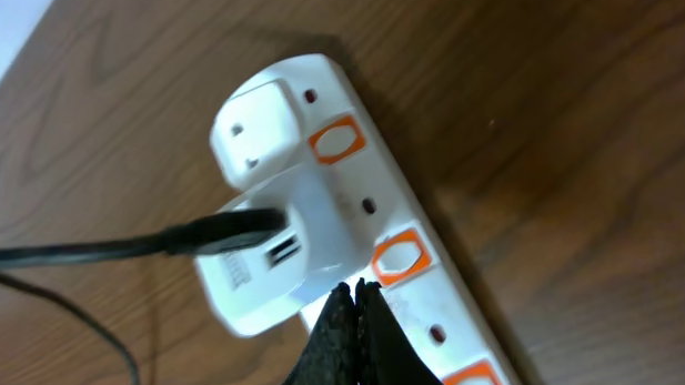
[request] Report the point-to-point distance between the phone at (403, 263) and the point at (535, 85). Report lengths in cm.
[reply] This image doesn't seem to have a phone in it.
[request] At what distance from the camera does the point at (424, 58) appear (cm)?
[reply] 15.9cm
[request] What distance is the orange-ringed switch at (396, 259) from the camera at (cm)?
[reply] 13.9cm
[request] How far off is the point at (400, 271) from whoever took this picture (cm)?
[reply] 13.9cm
